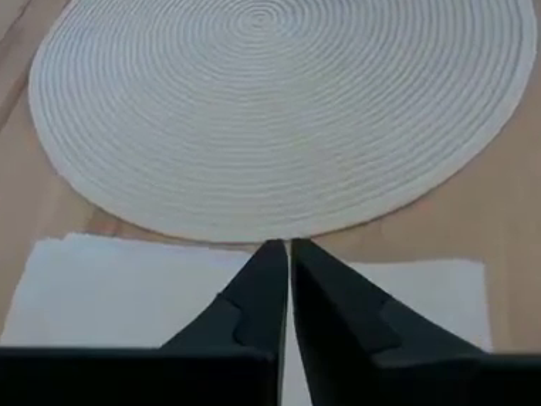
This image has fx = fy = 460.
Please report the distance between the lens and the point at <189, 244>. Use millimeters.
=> approximately 264 millimeters
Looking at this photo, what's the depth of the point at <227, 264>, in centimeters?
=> approximately 25.5 centimeters
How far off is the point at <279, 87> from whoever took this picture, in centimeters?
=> approximately 31.7 centimeters
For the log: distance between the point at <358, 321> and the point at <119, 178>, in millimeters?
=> approximately 252 millimeters
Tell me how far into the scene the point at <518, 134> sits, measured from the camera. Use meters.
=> approximately 0.280 meters
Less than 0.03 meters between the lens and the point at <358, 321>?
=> nope
